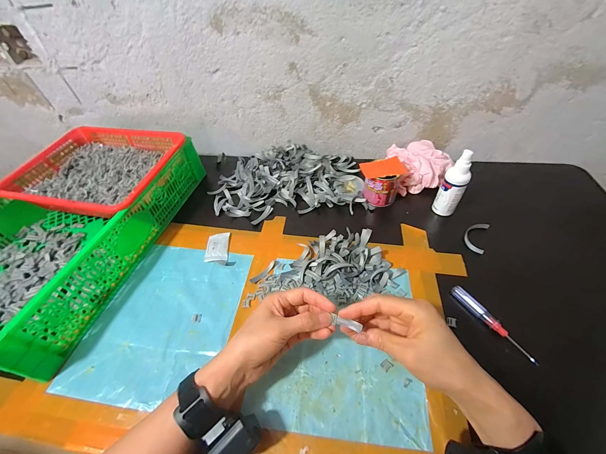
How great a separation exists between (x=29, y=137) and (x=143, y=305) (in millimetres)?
768

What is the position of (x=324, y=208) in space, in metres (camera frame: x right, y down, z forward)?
(0.045, -0.039, 0.536)

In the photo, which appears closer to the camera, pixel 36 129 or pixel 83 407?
pixel 83 407

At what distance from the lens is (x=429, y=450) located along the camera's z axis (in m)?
0.282

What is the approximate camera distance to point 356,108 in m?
0.556

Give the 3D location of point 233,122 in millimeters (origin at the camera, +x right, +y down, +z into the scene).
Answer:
(-167, -253, 624)

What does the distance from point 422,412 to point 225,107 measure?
658 mm

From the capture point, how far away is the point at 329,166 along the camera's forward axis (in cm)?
57.7

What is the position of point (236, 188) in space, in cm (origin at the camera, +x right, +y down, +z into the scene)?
(-15.2, -8.8, 59.1)

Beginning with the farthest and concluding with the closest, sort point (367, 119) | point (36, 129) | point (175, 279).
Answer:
point (36, 129), point (367, 119), point (175, 279)

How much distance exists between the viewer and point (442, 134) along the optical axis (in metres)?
0.573

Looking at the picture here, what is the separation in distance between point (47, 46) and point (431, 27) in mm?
777

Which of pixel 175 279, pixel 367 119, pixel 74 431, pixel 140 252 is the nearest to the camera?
pixel 74 431

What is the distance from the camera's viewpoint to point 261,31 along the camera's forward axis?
478mm

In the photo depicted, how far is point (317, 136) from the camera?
620 millimetres

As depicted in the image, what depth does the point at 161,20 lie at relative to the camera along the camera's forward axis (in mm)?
488

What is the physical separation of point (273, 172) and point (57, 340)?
462 mm

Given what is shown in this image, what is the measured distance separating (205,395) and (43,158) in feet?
2.011

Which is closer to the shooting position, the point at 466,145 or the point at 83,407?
the point at 83,407

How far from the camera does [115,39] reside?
1.740 ft

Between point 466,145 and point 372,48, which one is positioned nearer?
point 372,48

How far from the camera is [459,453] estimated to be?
235 mm
